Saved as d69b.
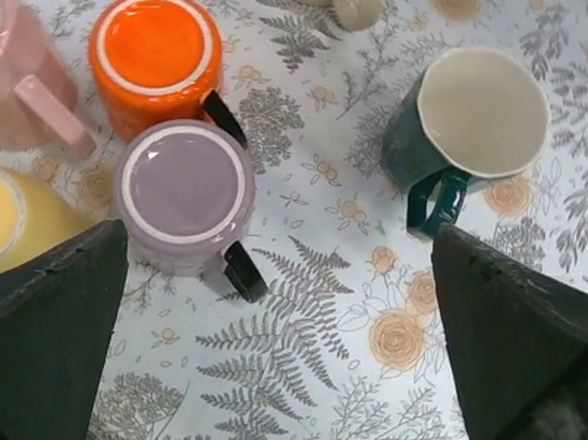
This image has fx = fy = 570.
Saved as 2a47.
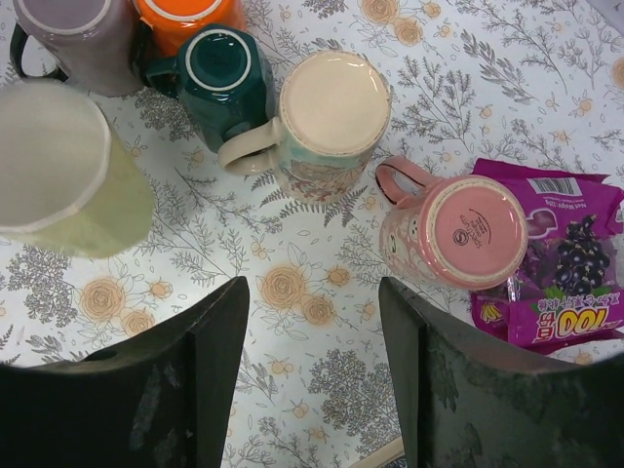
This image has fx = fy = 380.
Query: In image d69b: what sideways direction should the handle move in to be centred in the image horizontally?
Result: right
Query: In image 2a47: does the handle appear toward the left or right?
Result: left
